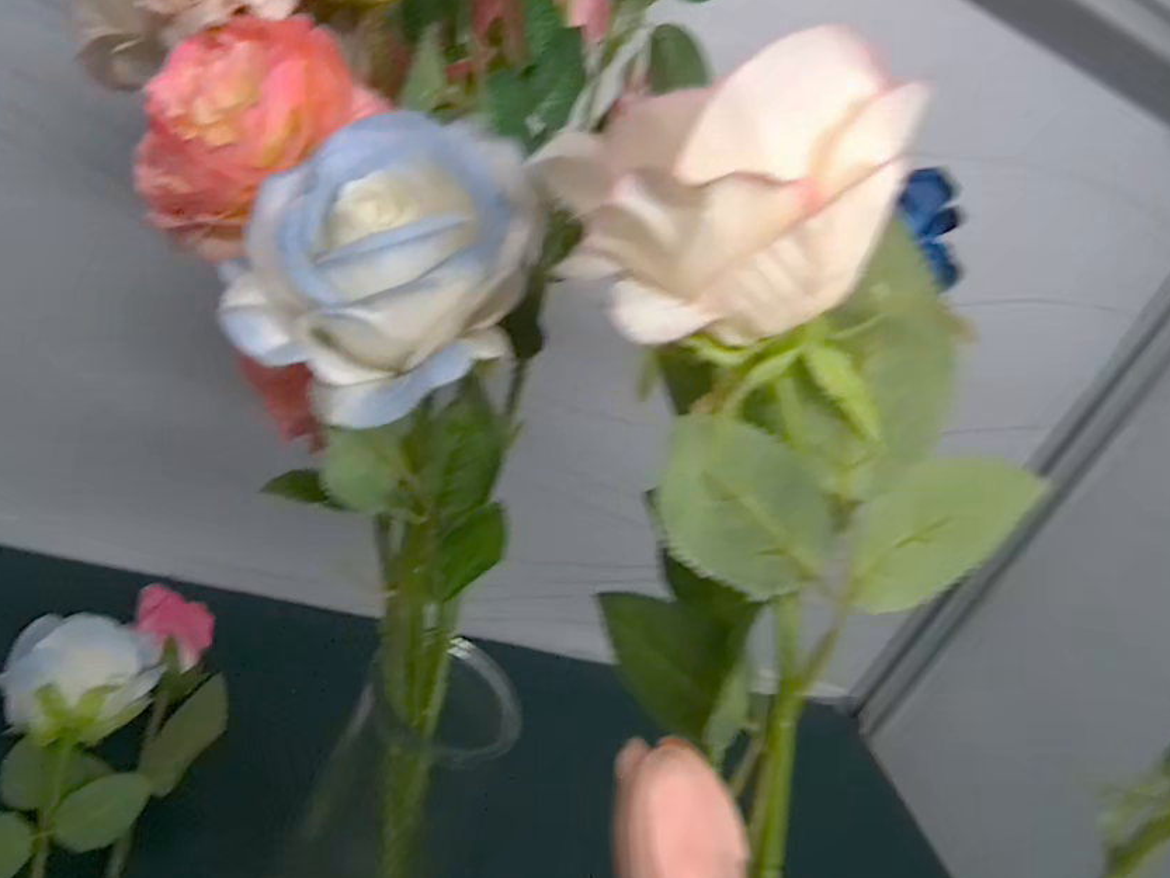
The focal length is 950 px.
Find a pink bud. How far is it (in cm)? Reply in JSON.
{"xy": [679, 840], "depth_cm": 24.0}
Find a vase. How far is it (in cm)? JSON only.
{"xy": [389, 818], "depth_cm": 38.5}
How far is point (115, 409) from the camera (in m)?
0.611
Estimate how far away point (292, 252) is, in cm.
22.3
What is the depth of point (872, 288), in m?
0.196
